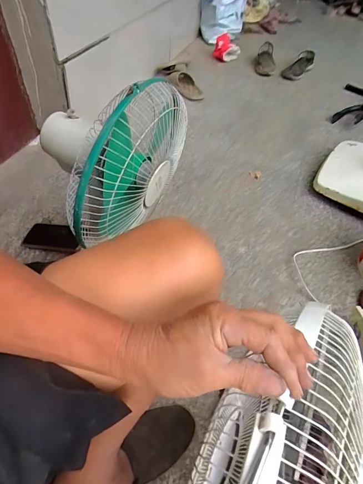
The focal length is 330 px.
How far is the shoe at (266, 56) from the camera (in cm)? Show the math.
Edge pixels: (265, 41), (265, 76)
Physical size across the line of sight ~ 17.1 cm
Apparent size = 76 - 41 = 35 px
Distance from the camera = focal length * physical size / apparent size = 330 * 17.1 / 35 = 161.2 cm
